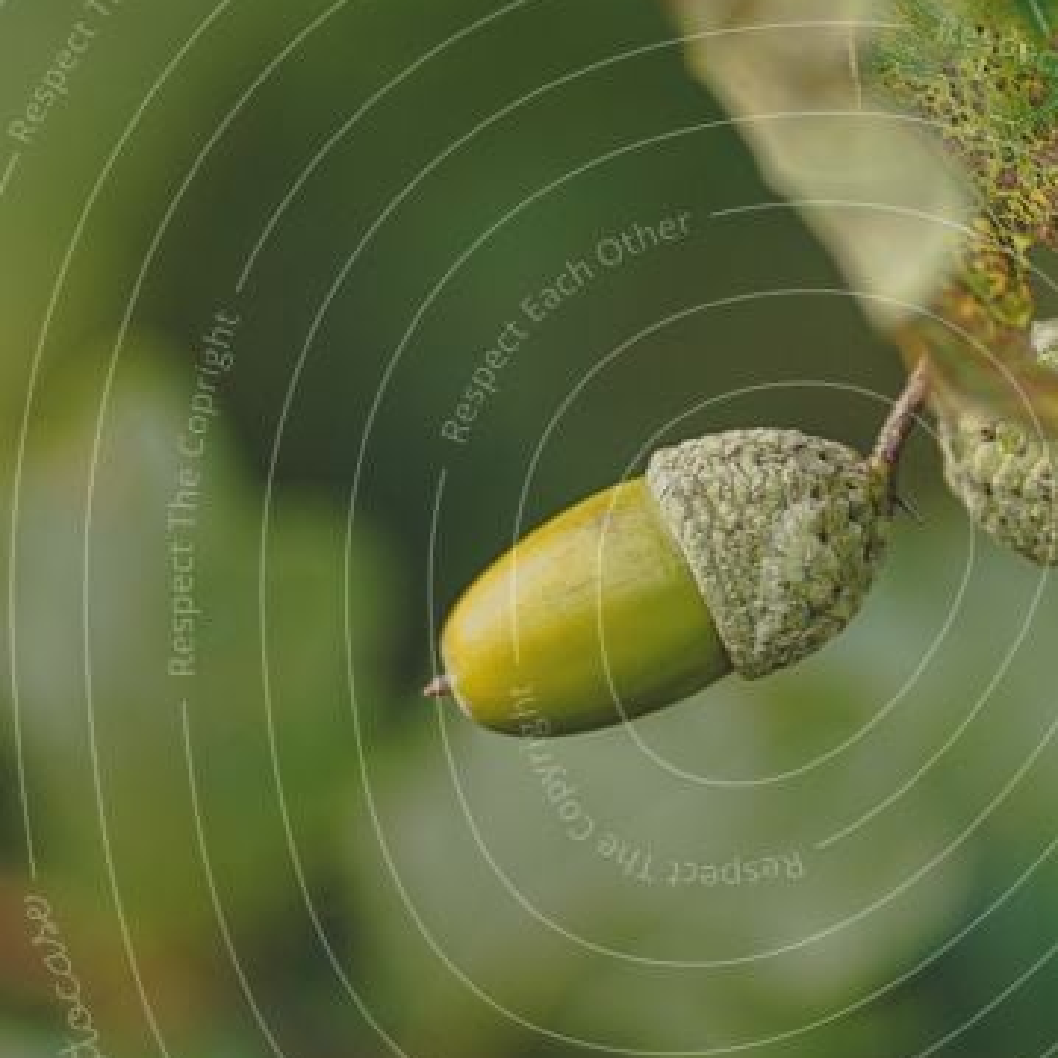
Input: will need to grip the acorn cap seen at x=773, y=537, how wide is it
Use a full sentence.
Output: From the image, the width of the acorn cap seen at x=773, y=537 is estimated at 0.014 metres.
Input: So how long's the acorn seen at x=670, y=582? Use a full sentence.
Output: The estimated length of the acorn seen at x=670, y=582 is 0.030 metres.
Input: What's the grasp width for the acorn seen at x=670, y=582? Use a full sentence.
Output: From the image, the width of the acorn seen at x=670, y=582 is estimated at 0.013 metres.
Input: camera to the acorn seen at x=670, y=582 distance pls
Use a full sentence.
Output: Seen from the camera, the acorn seen at x=670, y=582 lies at a depth of 0.230 metres.
